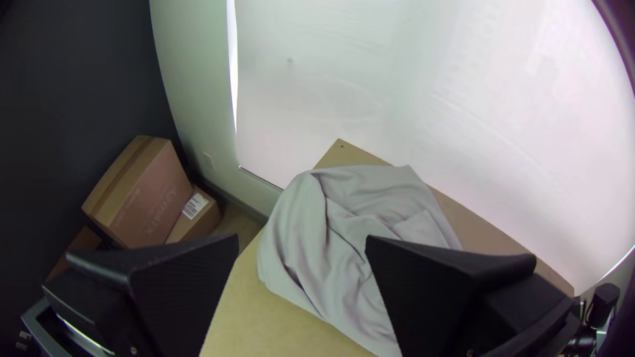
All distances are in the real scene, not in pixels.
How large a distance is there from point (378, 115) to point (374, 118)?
14 mm

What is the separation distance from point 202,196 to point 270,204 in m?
0.421

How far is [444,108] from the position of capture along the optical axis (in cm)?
42.7

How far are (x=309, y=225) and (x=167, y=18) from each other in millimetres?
997

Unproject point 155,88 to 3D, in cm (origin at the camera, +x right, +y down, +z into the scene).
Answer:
(-78.0, -48.9, 94.9)

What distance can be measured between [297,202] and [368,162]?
0.244 m

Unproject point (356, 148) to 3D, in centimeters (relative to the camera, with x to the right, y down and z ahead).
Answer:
(14.6, -9.0, 60.7)

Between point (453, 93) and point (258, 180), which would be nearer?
point (453, 93)

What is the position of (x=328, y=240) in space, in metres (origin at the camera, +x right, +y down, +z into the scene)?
(0.048, 0.114, 0.426)

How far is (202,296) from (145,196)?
1.009 meters

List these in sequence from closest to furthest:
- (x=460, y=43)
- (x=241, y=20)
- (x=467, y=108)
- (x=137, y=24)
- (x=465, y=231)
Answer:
(x=460, y=43) < (x=467, y=108) < (x=465, y=231) < (x=241, y=20) < (x=137, y=24)

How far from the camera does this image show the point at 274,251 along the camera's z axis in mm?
373

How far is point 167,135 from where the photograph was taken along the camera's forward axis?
117.9 centimetres

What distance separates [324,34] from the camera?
1.514 ft

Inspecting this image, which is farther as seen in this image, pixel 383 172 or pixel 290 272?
pixel 383 172

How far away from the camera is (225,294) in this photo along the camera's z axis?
34.1 cm

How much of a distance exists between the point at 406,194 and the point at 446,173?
138 mm

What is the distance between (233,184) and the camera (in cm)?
125.8

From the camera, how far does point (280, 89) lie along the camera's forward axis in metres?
0.641

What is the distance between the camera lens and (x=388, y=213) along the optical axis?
47.9 centimetres

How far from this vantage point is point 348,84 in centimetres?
52.2

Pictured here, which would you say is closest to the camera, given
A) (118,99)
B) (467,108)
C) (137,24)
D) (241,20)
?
(467,108)

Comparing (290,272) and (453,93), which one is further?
(453,93)
